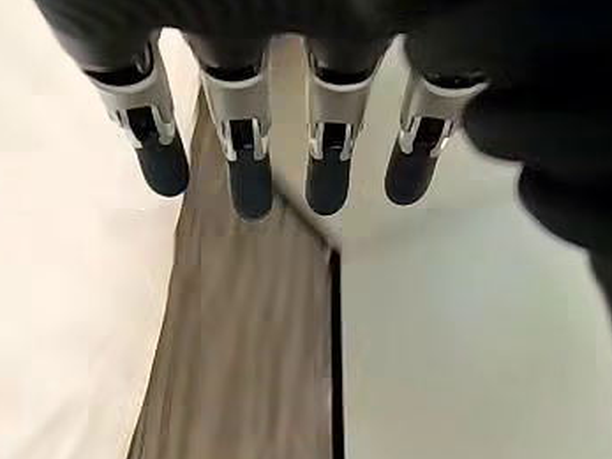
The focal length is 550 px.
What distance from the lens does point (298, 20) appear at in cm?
8.1

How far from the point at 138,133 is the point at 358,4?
3.92 inches

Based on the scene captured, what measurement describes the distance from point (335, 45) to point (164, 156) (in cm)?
6.0

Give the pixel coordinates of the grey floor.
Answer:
(244, 452)

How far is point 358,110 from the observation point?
0.152 metres

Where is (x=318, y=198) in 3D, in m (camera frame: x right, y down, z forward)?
(0.004, -0.010, 0.197)

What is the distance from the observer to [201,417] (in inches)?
40.37

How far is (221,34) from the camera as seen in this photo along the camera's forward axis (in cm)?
8.5

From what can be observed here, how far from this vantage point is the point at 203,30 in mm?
85

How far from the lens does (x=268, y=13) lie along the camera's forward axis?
0.080 meters

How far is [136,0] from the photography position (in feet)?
0.271

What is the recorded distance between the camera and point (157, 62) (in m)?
0.123

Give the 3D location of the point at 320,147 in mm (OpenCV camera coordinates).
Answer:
(4, -24, 173)

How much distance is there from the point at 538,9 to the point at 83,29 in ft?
0.212
